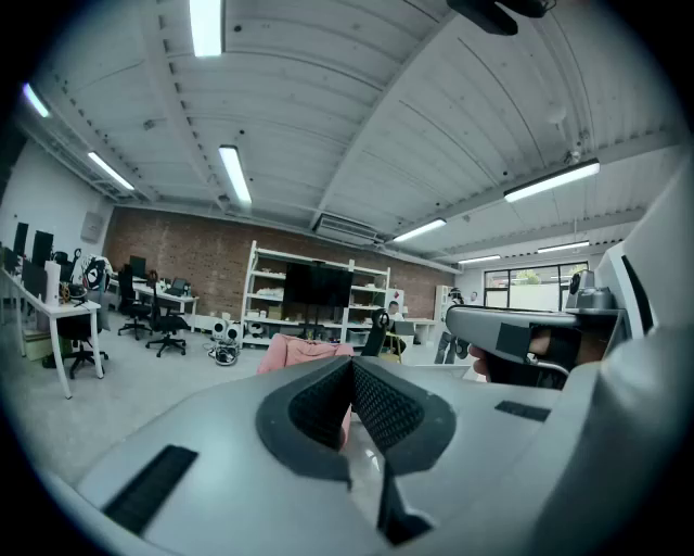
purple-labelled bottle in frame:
No
the surface at column 300, row 177 distance from viewpoint:
224 cm
